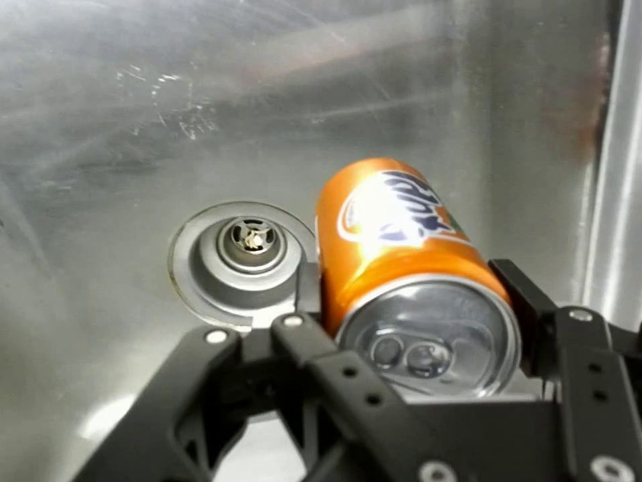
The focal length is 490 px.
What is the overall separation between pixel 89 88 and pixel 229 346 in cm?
23.3

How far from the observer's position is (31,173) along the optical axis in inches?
12.05

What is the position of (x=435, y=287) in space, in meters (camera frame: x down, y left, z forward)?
(0.013, -0.031, 0.133)

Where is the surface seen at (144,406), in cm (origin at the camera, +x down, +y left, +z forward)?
(3.1, 3.4, 9.3)

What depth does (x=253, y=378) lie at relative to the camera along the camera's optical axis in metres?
0.114

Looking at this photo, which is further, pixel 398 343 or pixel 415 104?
pixel 415 104

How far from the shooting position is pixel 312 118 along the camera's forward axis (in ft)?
0.987

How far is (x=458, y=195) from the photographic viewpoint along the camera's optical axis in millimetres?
331

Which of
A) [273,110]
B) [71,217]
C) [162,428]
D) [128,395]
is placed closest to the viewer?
[162,428]

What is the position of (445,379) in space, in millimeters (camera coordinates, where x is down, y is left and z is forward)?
(41, -36, 144)

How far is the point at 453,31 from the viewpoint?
0.901 ft

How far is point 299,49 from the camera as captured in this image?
0.278 m

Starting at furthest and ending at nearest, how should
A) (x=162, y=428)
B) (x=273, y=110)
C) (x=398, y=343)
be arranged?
(x=273, y=110) → (x=398, y=343) → (x=162, y=428)

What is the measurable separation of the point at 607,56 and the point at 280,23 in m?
0.167

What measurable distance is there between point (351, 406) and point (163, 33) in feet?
0.822

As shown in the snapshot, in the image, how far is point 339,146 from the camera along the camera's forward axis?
0.312m

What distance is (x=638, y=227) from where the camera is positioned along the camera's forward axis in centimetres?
20.2

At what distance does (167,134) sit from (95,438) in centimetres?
27.5

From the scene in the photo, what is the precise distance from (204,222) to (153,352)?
0.424 ft

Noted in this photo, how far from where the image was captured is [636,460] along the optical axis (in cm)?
7.2

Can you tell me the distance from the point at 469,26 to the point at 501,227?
4.99 inches

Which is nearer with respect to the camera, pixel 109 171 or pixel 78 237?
pixel 109 171
